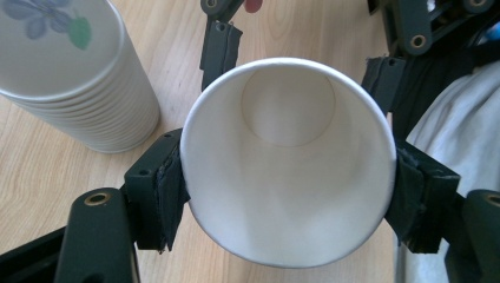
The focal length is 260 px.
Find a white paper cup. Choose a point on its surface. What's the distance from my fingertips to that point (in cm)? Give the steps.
Where the fingertips would meet: at (272, 146), depth ≈ 11.2 cm
White paper cup: at (289, 151), depth ≈ 15.9 cm
Forward = object depth − fingertip depth = 15.9 − 11.2 = 4.7 cm
Right of the fingertips ≈ 1.5 cm
Down from the fingertips ≈ 0.4 cm
Distance = √(forward² + right² + down²) = √(4.7² + 1.5² + 0.4²) = 4.9 cm
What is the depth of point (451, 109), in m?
0.229
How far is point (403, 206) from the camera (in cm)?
7.7
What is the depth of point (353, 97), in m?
0.089
